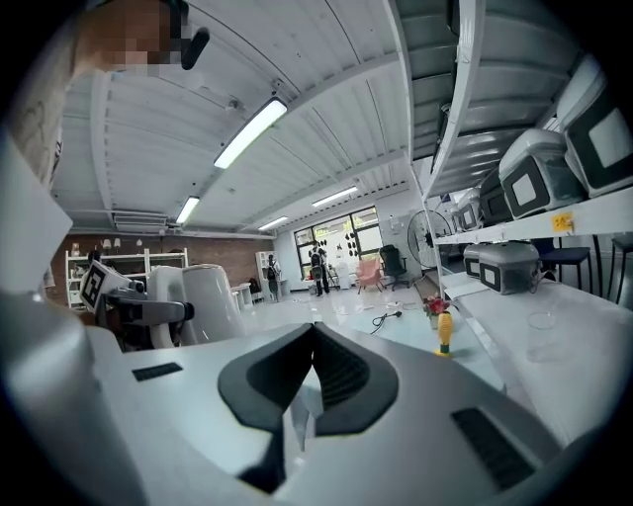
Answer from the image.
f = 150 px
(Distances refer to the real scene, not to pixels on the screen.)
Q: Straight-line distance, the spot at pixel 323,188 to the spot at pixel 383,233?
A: 2.10 metres.
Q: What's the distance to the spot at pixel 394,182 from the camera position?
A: 3.90 metres.
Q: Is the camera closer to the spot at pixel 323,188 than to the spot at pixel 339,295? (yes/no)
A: Yes.
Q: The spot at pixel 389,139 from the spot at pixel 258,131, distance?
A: 2.21 metres.
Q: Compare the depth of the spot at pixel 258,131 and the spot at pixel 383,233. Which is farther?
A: The spot at pixel 383,233.
